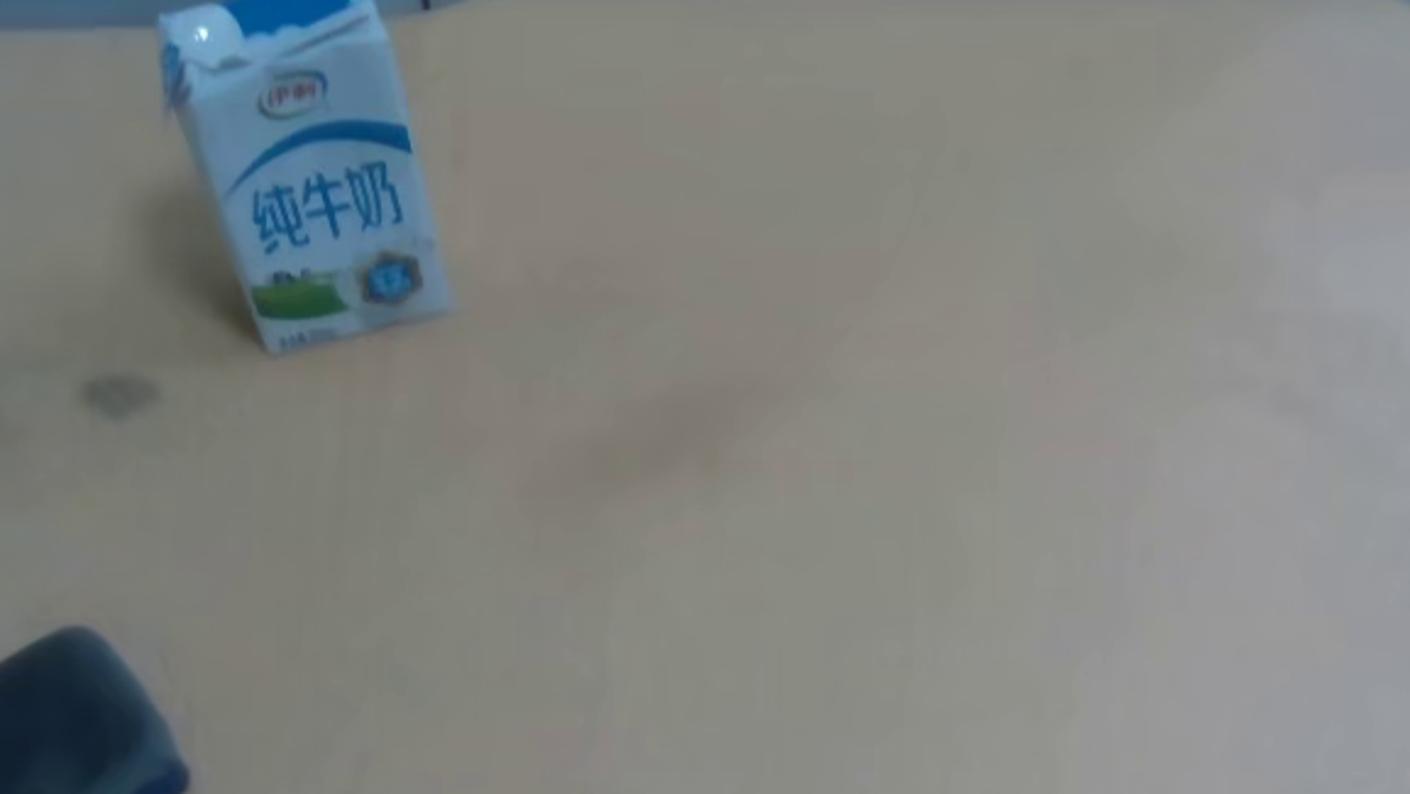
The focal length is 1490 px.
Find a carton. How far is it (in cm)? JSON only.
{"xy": [306, 174], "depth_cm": 47.0}
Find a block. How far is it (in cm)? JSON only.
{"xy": [50, 773], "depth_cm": 40.0}
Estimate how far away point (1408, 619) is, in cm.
45.0
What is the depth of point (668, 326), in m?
0.522
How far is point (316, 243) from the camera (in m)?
0.489
